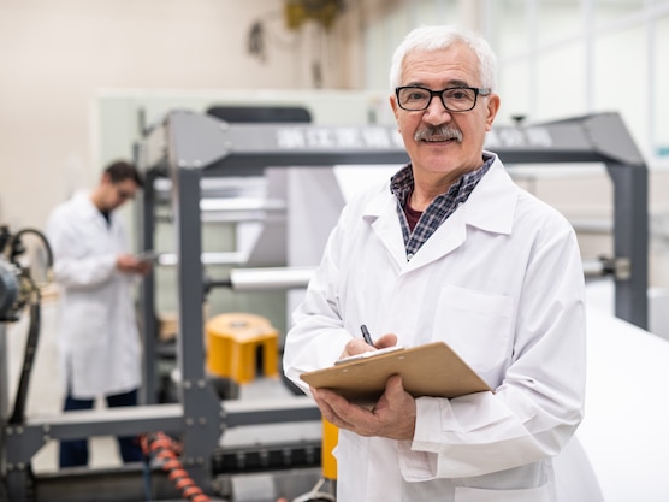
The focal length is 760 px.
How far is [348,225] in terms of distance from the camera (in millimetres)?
1430

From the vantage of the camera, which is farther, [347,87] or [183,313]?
[347,87]

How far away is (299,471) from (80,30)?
8.02 meters

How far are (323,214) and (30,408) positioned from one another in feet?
9.44

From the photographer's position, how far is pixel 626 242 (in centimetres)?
236

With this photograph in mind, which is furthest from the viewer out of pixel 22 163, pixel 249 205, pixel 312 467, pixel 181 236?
pixel 22 163

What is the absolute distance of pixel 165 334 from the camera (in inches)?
166

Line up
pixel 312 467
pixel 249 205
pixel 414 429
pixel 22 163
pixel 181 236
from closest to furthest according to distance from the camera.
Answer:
pixel 414 429 < pixel 181 236 < pixel 312 467 < pixel 249 205 < pixel 22 163

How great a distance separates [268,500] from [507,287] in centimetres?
137

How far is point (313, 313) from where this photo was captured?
4.68 ft

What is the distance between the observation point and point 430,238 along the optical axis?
1238 millimetres

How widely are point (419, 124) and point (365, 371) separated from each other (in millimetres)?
440

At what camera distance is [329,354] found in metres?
1.26

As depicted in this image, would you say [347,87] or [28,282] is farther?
[347,87]

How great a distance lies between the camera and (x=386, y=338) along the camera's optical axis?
43.9 inches

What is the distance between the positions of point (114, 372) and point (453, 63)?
269 centimetres

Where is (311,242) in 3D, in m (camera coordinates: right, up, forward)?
(-0.09, 0.03, 3.02)

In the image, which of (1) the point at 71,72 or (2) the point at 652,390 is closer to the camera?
(2) the point at 652,390

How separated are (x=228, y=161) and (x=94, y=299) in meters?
1.56

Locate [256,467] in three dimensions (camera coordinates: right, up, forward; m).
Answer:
(-0.26, -0.71, 2.52)

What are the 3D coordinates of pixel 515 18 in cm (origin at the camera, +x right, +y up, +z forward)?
(156, 200, 651)

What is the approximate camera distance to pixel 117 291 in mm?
3522

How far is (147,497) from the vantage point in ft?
7.68
